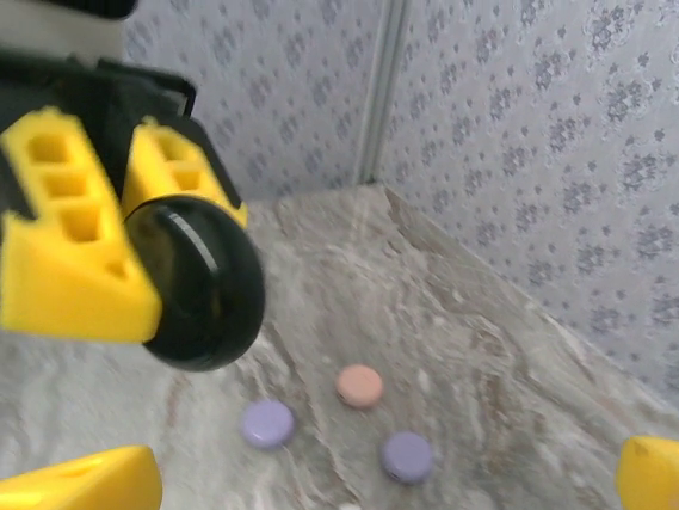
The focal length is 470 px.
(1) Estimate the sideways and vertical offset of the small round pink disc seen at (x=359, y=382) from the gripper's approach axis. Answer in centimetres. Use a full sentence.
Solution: The in-plane displacement from the gripper axis to the small round pink disc seen at (x=359, y=382) amounts to 2.5 centimetres left and 23.0 centimetres down.
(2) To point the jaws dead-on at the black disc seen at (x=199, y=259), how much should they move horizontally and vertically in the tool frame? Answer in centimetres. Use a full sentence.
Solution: The sideways and vertical offset from the gripper's axis to the black disc seen at (x=199, y=259) is 4.7 centimetres left and 2.8 centimetres up.
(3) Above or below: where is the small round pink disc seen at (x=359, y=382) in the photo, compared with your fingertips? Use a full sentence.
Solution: The small round pink disc seen at (x=359, y=382) appears above the fingertips in the photo.
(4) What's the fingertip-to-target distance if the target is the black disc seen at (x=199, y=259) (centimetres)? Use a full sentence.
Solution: The Euclidean distance from the gripper fingertips to the black disc seen at (x=199, y=259) is 6.8 centimetres.
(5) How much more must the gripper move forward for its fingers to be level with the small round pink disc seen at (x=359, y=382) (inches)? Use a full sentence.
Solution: To be level with the small round pink disc seen at (x=359, y=382), the gripper must still advance 13.1 inches.
